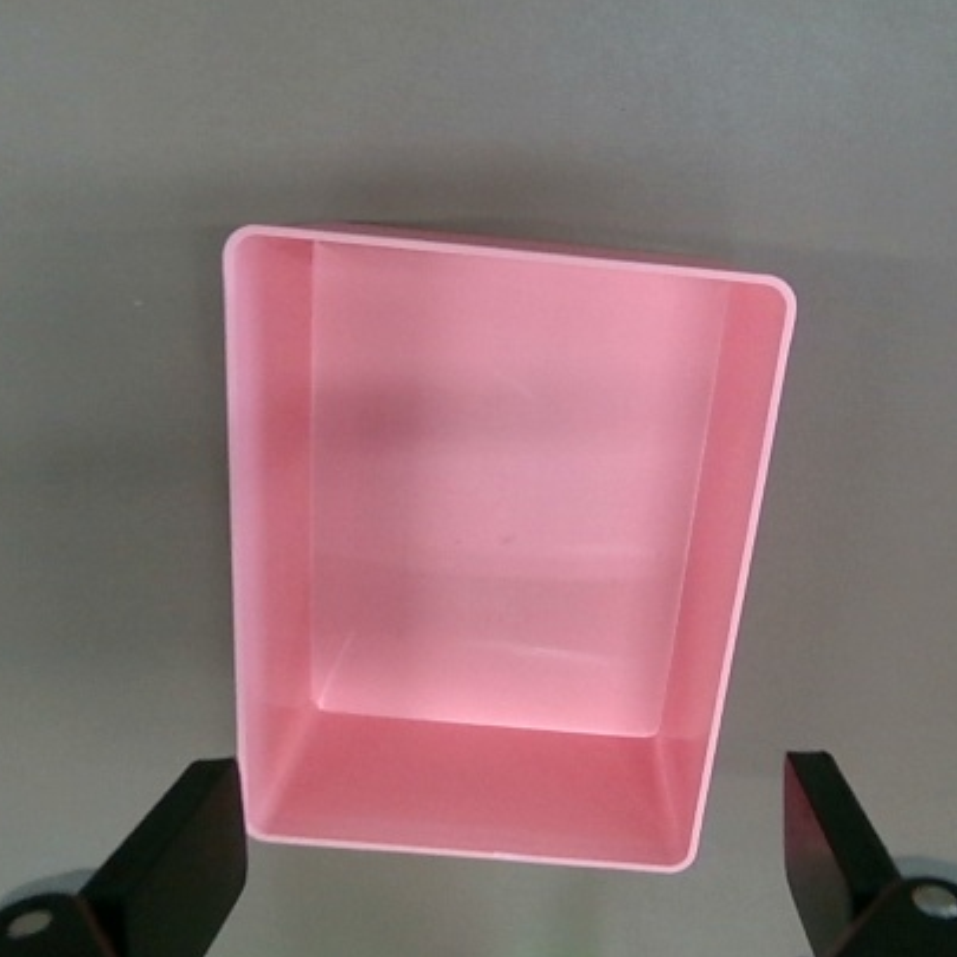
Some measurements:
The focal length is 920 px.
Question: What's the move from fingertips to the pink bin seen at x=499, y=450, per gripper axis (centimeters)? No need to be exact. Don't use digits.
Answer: left three centimetres; up one centimetre; forward thirty-five centimetres

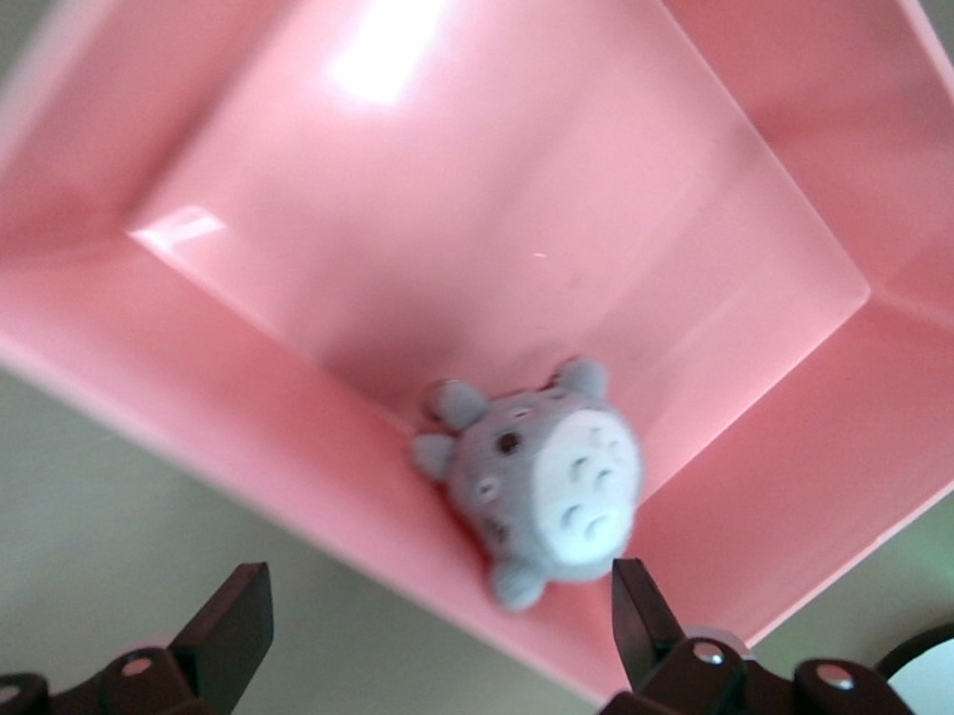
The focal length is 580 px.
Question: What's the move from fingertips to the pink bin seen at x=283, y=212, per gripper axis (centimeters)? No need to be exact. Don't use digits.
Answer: left seven centimetres; up eleven centimetres; forward ten centimetres

